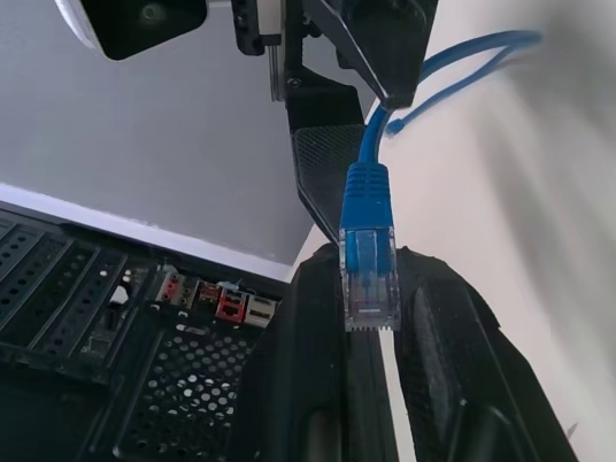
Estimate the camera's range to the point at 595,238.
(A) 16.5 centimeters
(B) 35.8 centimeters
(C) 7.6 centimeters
(A) 16.5 centimeters
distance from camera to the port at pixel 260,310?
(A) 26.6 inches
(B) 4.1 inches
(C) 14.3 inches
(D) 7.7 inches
(C) 14.3 inches
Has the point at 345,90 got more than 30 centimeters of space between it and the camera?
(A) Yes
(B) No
(B) No
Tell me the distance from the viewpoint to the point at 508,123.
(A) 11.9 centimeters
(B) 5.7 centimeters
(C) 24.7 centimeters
(C) 24.7 centimeters
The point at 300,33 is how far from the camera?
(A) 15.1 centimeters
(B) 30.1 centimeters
(A) 15.1 centimeters
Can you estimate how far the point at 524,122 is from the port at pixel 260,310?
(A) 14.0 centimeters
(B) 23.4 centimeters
(B) 23.4 centimeters
